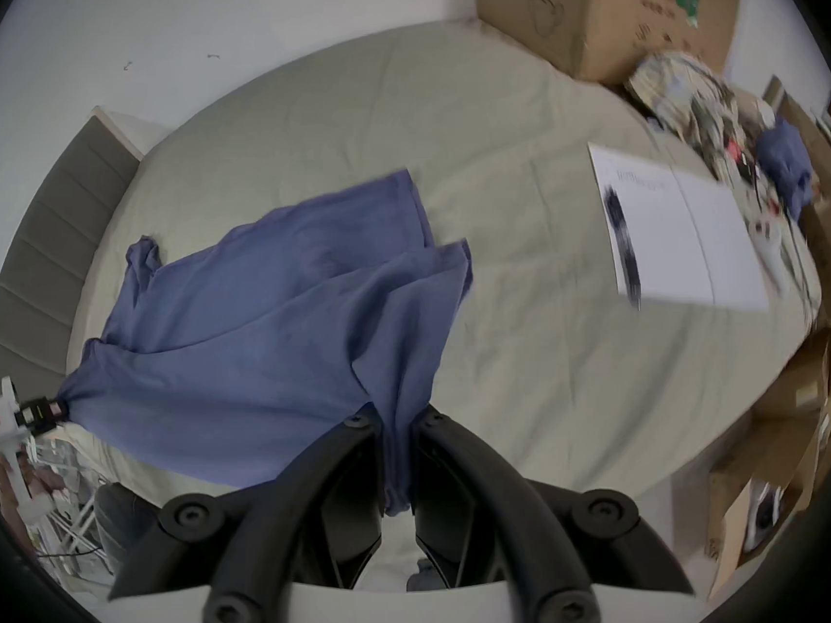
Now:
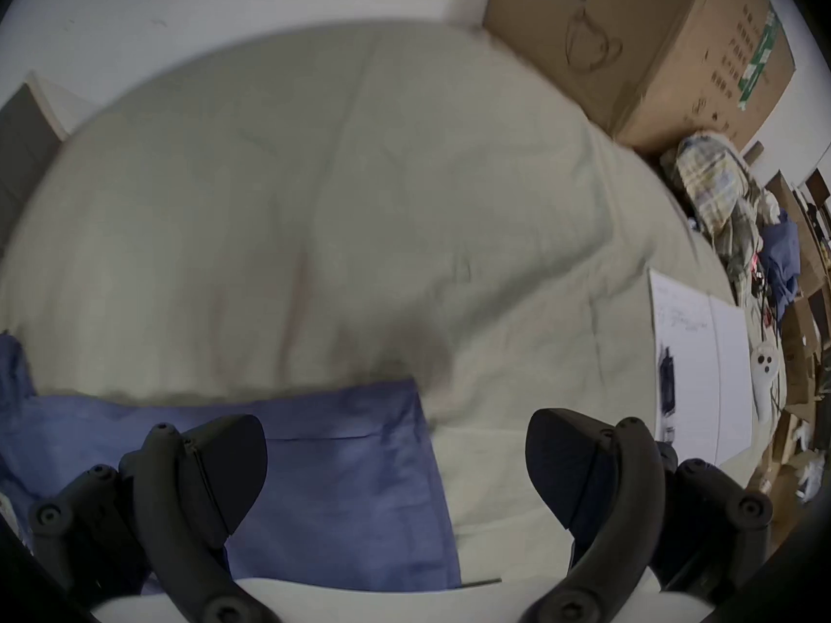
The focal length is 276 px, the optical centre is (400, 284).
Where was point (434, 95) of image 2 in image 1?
[432, 77]
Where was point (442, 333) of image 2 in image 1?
[432, 177]
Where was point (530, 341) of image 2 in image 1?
[484, 177]
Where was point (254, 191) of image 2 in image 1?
[331, 140]
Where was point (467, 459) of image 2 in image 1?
[448, 229]
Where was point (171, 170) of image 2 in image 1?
[273, 142]
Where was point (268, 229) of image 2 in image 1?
[342, 153]
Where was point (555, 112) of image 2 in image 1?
[522, 70]
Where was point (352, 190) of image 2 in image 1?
[384, 130]
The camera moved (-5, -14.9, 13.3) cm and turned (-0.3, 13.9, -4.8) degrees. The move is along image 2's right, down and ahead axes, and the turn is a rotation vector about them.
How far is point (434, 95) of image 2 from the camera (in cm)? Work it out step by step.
Same point in image 1: (432, 77)
Lens distortion: too large to triangulate
Depth ~ 26.7 cm
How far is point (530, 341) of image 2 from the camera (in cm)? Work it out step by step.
Same point in image 1: (484, 177)
Lens distortion: too large to triangulate
Depth ~ 15.9 cm
